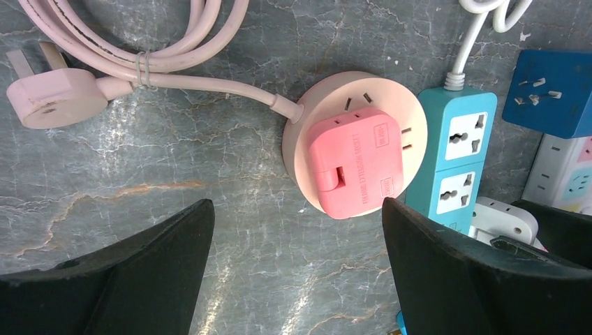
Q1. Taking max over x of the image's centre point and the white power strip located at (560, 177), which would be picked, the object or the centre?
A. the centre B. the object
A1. B. the object

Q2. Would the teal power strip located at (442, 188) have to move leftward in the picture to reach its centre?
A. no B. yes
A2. B. yes

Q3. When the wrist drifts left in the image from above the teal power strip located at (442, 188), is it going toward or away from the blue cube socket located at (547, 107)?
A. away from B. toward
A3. A. away from

